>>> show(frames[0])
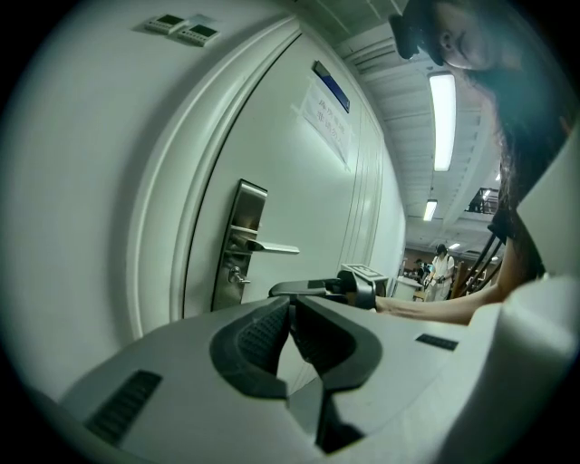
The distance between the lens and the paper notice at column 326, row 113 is 43.1 centimetres.
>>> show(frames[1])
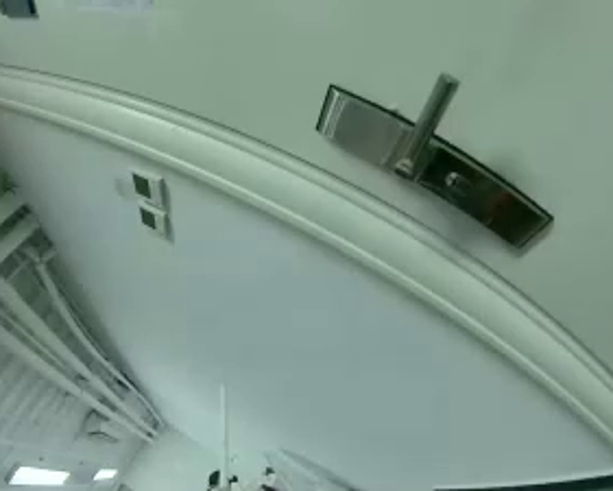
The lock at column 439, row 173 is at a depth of 45.5 centimetres.
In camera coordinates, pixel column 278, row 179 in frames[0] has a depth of 34.0 centimetres.
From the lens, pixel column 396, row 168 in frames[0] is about 151.6 centimetres away.
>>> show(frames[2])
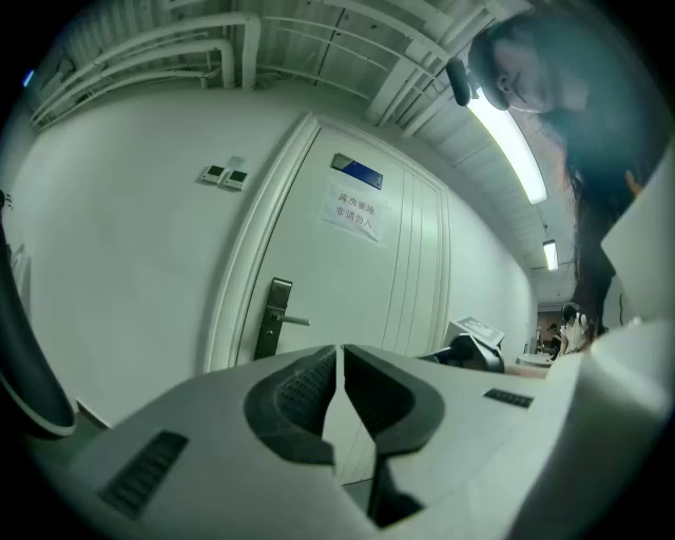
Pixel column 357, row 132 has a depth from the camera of 79.3 centimetres.
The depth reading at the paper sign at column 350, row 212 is 69.9 centimetres.
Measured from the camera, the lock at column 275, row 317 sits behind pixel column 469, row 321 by 29.6 centimetres.
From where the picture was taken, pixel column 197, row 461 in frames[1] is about 356.6 centimetres away.
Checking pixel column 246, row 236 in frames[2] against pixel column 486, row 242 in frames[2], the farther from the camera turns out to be pixel column 486, row 242 in frames[2].
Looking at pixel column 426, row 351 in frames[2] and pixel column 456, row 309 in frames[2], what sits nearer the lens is pixel column 426, row 351 in frames[2].
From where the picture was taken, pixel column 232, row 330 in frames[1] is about 107.1 centimetres away.
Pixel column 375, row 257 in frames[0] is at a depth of 102.0 centimetres.
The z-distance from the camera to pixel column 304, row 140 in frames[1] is 51.7 centimetres.
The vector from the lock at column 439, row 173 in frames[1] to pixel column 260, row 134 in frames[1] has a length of 26.9 centimetres.
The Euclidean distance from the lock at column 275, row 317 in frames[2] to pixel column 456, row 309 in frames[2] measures 103.8 centimetres.
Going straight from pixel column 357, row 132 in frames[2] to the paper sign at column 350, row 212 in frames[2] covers 59.1 centimetres.
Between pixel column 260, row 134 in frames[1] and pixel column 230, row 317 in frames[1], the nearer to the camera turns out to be pixel column 260, row 134 in frames[1].
